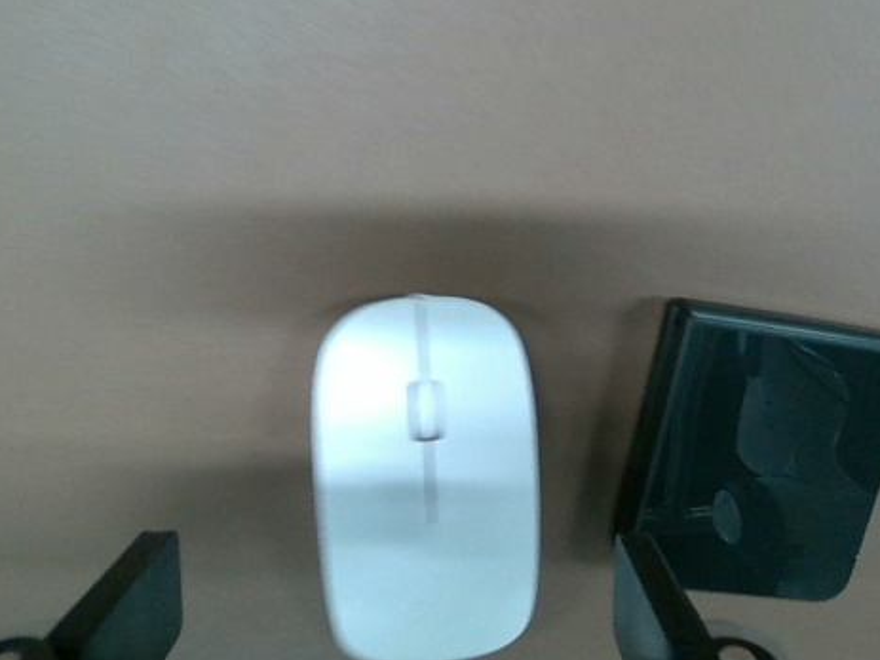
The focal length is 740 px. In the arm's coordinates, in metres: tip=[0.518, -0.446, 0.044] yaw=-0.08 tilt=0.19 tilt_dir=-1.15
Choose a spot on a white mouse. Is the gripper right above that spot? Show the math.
White mouse: at (428, 474)
Going straight down, the gripper lands at: (394, 477)
Gap right in the picture ≈ 0.009 m
Gap up in the picture ≈ 0.000 m
Picture right, in the arm's axes = (cos(yaw), sin(yaw)) = (cos(-0.08), sin(-0.08)) = (0.997, -0.080)
Picture up, in the arm's axes = (-sin(yaw), cos(yaw)) = (0.080, 0.997)
Move = gap right × picture right + gap up × picture up = 0.009 × (0.997, -0.080) + 0.000 × (0.080, 0.997) = (0.009, -0.001) m
Goal = tip + move = (0.518, -0.446) + (0.009, -0.001) = (0.527, -0.447) m
Length of the move = √(0.009² + (-0.001)²) = 0.009 m
Lined up (within 0.02 m)? 0.009 < 0.02, so yes
